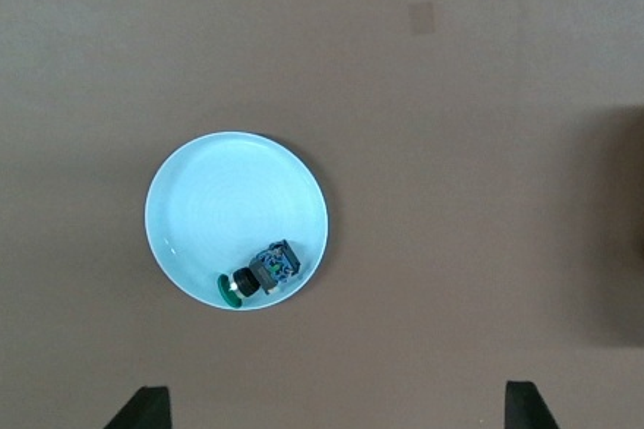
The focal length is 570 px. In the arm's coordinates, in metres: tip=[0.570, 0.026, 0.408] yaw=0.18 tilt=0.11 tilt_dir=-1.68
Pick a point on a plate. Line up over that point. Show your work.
Plate: at (231, 195)
Where the gripper would land: (380, 163)
Error right in the image ≈ -0.152 m
Error up in the image ≈ -0.029 m
Image right, in the arm's axes = (cos(yaw), sin(yaw)) = (cos(0.18), sin(0.18)) = (0.984, 0.179)
Image up, in the arm's axes = (-sin(yaw), cos(yaw)) = (-0.179, 0.984)
Move = error right × image right + error up × image up = -0.152 × (0.984, 0.179) + (-0.029) × (-0.179, 0.984) = (-0.144, -0.056) m
Target = tip + move = (0.570, 0.026) + (-0.144, -0.056) = (0.426, -0.030) m
Length of the move = √((-0.144)² + (-0.056)²) = 0.155 m
Lined up before moving (within 0.02 m)? 0.155 ≥ 0.02, so no
